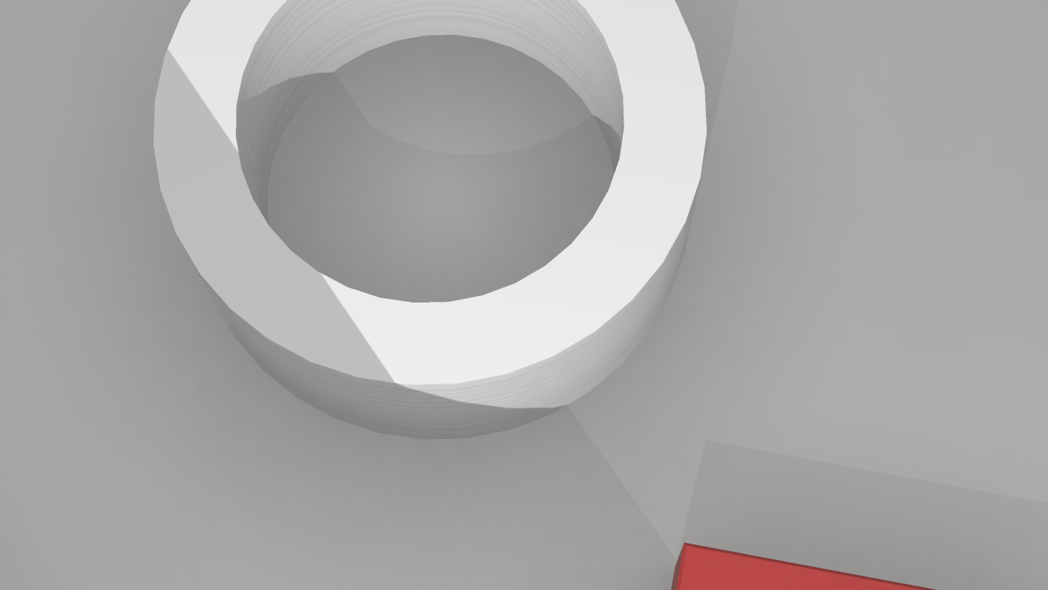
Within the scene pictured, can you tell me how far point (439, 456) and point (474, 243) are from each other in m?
0.05

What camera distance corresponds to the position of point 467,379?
392 mm

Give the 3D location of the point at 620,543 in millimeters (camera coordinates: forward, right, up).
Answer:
(431, 20, -52)

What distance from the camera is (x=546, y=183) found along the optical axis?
0.45 metres

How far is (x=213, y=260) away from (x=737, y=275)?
116 millimetres

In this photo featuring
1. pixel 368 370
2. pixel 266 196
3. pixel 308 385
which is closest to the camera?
pixel 368 370

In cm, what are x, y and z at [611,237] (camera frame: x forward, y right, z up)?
(39.9, 1.7, 1.1)

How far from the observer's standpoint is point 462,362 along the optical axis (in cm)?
39.3

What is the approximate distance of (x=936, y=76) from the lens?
46.0cm

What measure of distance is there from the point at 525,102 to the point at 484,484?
86mm

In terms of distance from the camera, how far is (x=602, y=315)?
39.5cm

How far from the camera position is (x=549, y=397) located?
42.4 cm

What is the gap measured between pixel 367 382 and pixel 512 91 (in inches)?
3.67

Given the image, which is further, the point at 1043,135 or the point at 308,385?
the point at 1043,135

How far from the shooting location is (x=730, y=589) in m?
0.40

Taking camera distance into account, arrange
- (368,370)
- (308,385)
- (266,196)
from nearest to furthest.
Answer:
1. (368,370)
2. (308,385)
3. (266,196)

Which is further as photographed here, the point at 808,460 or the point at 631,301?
the point at 808,460

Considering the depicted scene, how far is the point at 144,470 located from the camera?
1.433 ft

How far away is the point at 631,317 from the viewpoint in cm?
40.9

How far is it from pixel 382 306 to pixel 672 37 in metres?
0.08

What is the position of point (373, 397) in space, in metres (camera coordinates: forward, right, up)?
(0.407, -0.029, -0.020)

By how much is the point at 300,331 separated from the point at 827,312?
0.12 m

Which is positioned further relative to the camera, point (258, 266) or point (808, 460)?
point (808, 460)
